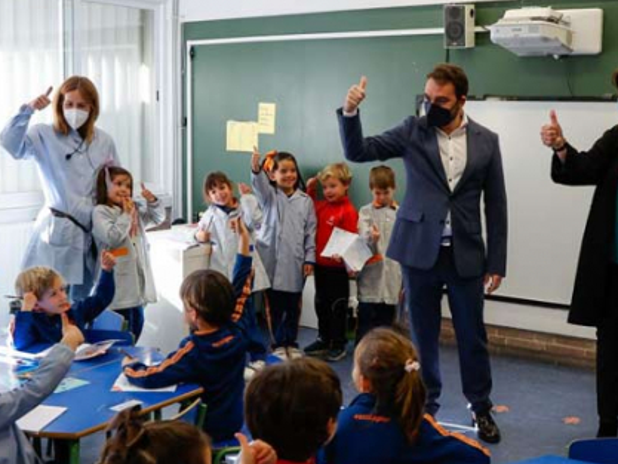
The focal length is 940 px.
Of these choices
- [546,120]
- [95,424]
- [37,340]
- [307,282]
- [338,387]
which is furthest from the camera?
[307,282]

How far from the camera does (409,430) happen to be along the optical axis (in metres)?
2.38

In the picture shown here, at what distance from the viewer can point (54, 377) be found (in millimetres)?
2767

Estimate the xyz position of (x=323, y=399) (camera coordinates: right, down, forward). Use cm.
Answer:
(3, 36, 205)

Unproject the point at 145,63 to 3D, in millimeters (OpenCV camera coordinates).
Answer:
(-1322, -1372, 7699)

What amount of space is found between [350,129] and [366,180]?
2342mm

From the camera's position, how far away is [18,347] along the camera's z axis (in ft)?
12.5

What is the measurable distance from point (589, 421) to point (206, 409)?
2.40 meters

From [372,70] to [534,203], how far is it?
4.85 ft

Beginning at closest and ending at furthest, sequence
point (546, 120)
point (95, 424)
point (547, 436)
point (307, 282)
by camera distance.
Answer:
point (95, 424) < point (547, 436) < point (546, 120) < point (307, 282)

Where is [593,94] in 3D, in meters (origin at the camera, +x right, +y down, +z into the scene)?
(1.69, -0.82, 5.57)

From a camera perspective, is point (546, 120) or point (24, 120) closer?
point (24, 120)

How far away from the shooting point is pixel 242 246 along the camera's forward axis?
490 cm

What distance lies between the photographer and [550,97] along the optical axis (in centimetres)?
572

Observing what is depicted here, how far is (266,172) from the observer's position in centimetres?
612

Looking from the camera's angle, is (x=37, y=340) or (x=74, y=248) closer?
(x=37, y=340)

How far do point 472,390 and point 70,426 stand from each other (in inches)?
83.8

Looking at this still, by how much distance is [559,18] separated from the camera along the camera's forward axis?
18.2 feet

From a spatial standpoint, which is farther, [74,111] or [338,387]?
[74,111]

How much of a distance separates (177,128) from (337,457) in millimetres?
5670

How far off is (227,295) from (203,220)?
295cm

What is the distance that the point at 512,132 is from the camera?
589 cm

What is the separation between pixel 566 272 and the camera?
5762 millimetres
